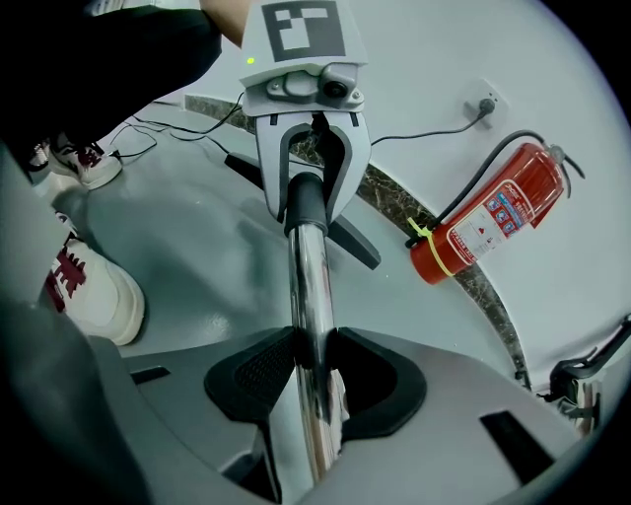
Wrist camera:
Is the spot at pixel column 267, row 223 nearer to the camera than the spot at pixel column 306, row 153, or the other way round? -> The spot at pixel column 267, row 223.
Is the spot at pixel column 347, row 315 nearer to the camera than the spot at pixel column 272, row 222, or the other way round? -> The spot at pixel column 347, row 315.
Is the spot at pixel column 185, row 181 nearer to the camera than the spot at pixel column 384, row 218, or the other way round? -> The spot at pixel column 185, row 181.
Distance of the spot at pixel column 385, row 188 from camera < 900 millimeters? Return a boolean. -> True
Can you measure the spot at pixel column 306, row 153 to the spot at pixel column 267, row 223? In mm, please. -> 316 millimeters.
